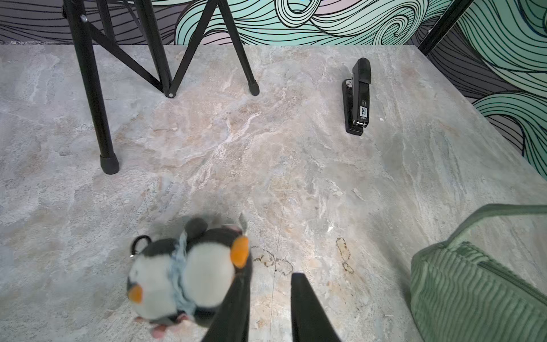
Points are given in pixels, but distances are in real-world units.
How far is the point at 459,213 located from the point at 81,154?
60.5 centimetres

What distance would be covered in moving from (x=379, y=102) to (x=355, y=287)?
14.96 inches

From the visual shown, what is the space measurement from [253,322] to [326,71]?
19.14 inches

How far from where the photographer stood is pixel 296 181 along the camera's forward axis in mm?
307

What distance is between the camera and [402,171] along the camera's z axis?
0.356m

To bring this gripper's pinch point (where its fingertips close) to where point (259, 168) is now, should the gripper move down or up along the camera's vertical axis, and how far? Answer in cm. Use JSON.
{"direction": "up", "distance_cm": 5.9}

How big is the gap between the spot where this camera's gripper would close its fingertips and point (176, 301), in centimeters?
11.9

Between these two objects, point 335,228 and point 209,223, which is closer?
point 209,223

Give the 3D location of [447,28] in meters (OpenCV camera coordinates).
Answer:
(0.539, -0.414, 0.580)

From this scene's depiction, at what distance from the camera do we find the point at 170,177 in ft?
0.894

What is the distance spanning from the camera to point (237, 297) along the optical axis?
7.4 cm

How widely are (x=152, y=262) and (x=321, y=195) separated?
0.763 ft

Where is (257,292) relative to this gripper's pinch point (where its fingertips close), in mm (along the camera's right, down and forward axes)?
(-15, 80, 130)

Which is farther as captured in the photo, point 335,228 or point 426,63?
point 426,63

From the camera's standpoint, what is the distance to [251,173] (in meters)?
0.298

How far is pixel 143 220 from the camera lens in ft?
0.789

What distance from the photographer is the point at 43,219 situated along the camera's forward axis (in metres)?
0.222

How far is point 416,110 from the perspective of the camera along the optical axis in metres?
0.455

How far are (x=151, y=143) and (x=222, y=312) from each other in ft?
0.949

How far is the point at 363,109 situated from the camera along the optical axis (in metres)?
0.359

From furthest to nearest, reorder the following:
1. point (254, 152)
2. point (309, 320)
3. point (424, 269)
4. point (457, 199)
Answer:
point (457, 199)
point (254, 152)
point (424, 269)
point (309, 320)

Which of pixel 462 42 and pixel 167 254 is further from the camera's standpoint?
pixel 462 42

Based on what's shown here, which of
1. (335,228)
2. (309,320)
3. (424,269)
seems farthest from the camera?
(335,228)

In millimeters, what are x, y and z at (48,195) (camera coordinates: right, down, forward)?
(-272, 24, 235)

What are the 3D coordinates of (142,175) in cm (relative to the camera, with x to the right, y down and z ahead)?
(-17.7, 0.1, 26.6)

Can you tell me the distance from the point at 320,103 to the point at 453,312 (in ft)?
1.156

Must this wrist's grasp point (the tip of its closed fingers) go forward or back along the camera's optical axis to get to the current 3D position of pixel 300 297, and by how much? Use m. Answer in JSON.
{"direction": "back", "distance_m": 0.020}
